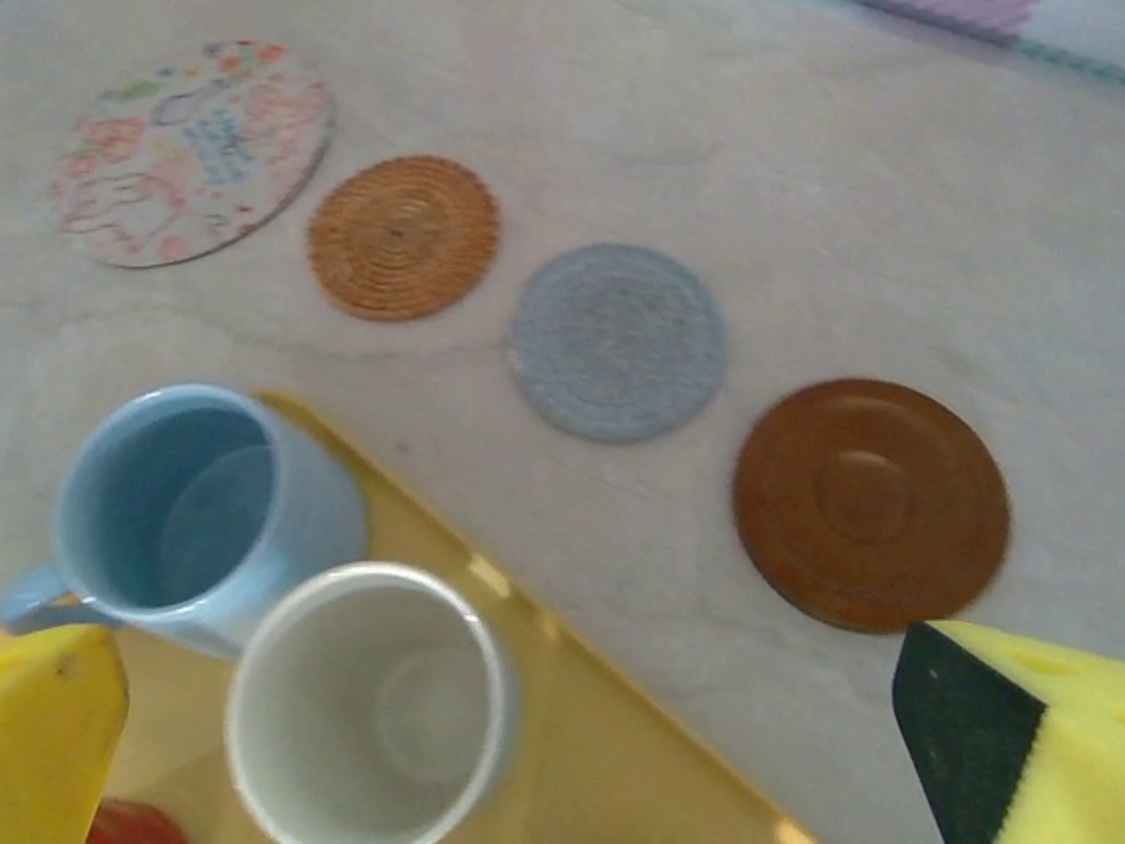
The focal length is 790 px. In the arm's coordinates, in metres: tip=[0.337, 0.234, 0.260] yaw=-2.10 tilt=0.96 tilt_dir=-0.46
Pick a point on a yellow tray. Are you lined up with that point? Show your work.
Yellow tray: pixel (612, 773)
Spot straight below the gripper: (574, 750)
Error right in the image ≈ 0.014 m
Error up in the image ≈ -0.008 m
Image right, in the arm's axes = (cos(yaw), sin(yaw)) = (cos(-2.10), sin(-2.10)) = (-0.505, -0.863)
Image up, in the arm's axes = (-sin(yaw), cos(yaw)) = (0.863, -0.505)
Move = error right × image right + error up × image up = 0.014 × (-0.505, -0.863) + (-0.008) × (0.863, -0.505) = (-0.014, -0.008) m
Target = tip + move = (0.337, 0.234) + (-0.014, -0.008) = (0.323, 0.226) m
Distance to move = √((-0.014)² + (-0.008)²) = 0.016 m
Lined up (within 0.02 m)? 0.016 < 0.02, so yes
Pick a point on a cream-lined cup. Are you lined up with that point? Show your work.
Cream-lined cup: pixel (373, 723)
Spot straight below the gripper: (574, 750)
Error right in the image ≈ -0.079 m
Error up in the image ≈ 0.010 m
Image right, in the arm's axes = (cos(yaw), sin(yaw)) = (cos(-2.10), sin(-2.10)) = (-0.505, -0.863)
Image up, in the arm's axes = (-sin(yaw), cos(yaw)) = (0.863, -0.505)
Move = error right × image right + error up × image up = -0.079 × (-0.505, -0.863) + 0.010 × (0.863, -0.505) = (0.049, 0.063) m
Target = tip + move = (0.337, 0.234) + (0.049, 0.063) = (0.386, 0.297) m
Distance to move = √(0.049² + 0.063²) = 0.080 m
Lined up (within 0.02 m)? 0.080 ≥ 0.02, so no
